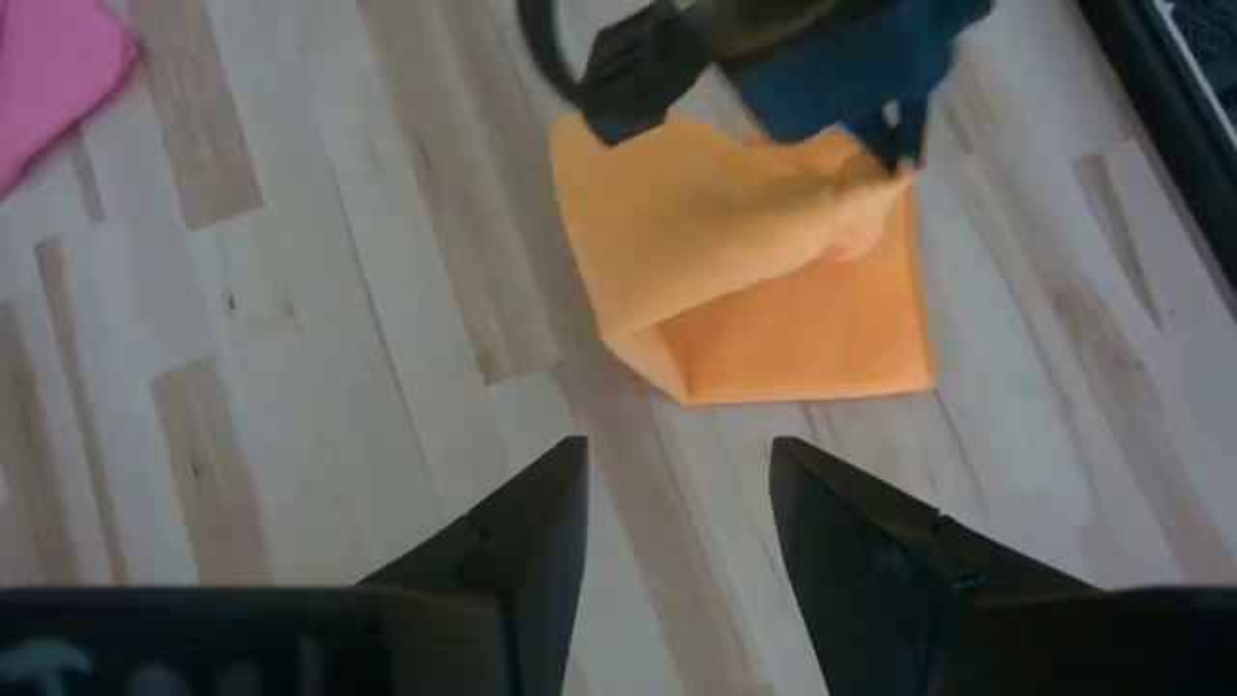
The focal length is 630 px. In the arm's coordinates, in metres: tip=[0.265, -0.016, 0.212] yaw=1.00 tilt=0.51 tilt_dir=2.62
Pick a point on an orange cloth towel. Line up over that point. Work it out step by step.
Orange cloth towel: at (745, 238)
Going straight down, the gripper lands at: (652, 451)
Offset right in the image: about 0.036 m
Offset up in the image: about 0.088 m
Image right, in the arm's axes = (cos(yaw), sin(yaw)) = (cos(1.00), sin(1.00)) = (0.540, 0.841)
Image up, in the arm's axes = (-sin(yaw), cos(yaw)) = (-0.841, 0.540)
Move = offset right * image right + offset up * image up = 0.036 * (0.540, 0.841) + 0.088 * (-0.841, 0.540) = (-0.055, 0.078) m
New position = tip + move = (0.265, -0.016) + (-0.055, 0.078) = (0.210, 0.062) m
Distance to move = sqrt((-0.055)^2 + 0.078^2) = 0.095 m
Lined up to begin with (within 0.02 m)? 0.095 >= 0.02, so no
